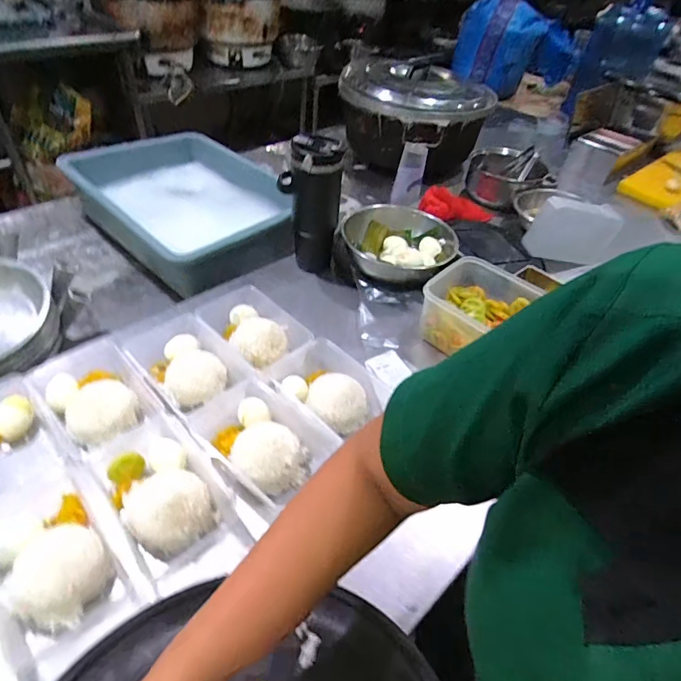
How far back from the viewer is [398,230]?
37.32 inches

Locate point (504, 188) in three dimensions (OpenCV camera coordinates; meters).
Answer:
(0.400, -0.371, 1.097)

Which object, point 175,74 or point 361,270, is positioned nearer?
point 361,270

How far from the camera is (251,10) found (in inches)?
92.42

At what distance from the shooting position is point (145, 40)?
219.3cm

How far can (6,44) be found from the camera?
5.798ft

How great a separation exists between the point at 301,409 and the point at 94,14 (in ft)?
7.498

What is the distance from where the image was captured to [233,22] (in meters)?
2.351

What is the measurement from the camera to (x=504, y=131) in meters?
1.898

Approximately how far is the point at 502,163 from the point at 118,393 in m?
1.047

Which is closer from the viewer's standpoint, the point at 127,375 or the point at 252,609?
the point at 252,609

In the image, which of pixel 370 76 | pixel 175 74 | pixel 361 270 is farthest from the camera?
pixel 175 74

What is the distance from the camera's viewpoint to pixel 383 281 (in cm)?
83.9

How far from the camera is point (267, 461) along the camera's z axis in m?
0.529

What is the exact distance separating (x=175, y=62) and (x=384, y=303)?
224.2cm

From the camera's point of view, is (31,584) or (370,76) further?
(370,76)

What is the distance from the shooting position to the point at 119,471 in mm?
537

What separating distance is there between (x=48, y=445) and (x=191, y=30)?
2363mm

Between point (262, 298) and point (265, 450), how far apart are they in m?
0.302

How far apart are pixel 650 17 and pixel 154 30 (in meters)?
2.128

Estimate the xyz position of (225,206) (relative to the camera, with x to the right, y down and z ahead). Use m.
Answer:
(-0.302, -0.352, 1.179)

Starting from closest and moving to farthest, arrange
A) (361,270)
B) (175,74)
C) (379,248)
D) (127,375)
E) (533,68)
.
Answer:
(127,375) → (361,270) → (379,248) → (533,68) → (175,74)

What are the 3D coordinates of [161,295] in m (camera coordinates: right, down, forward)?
(-0.364, -0.092, 0.913)
